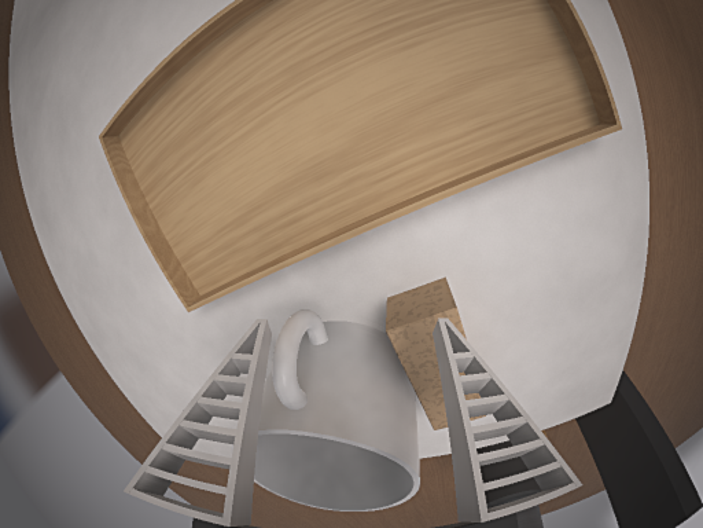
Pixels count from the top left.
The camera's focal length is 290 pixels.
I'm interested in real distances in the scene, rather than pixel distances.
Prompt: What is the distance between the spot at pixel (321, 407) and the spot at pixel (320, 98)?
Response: 13.8 cm

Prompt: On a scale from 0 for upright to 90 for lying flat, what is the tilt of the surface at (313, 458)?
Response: 1 degree

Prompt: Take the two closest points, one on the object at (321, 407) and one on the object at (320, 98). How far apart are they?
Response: 2.2 cm

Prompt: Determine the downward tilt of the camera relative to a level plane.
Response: 66 degrees

